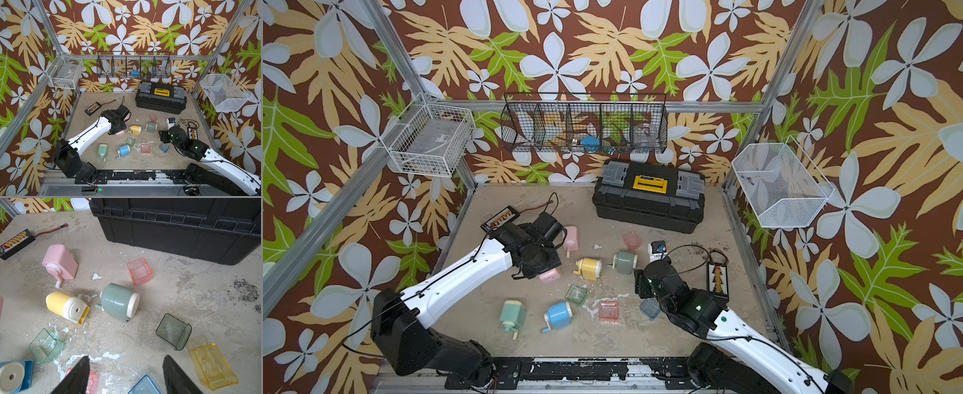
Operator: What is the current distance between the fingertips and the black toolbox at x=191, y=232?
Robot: 28.7 centimetres
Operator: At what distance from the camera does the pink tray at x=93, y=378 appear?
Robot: 24.2 centimetres
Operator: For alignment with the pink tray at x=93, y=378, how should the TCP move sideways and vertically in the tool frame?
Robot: 7.1 centimetres to the left / 16.6 centimetres down
